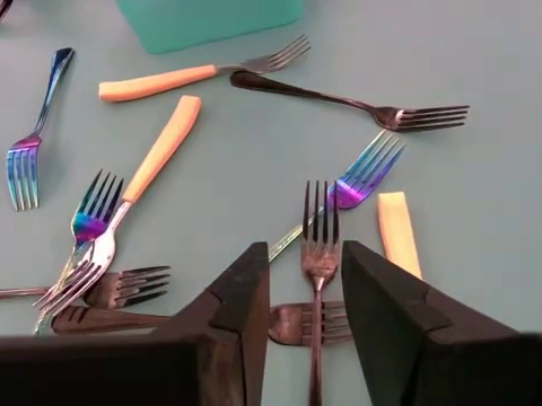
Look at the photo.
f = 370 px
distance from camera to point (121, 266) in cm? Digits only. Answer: 26.1
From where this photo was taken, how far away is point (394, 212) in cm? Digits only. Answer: 25.0
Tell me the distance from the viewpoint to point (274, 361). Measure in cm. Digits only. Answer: 22.0
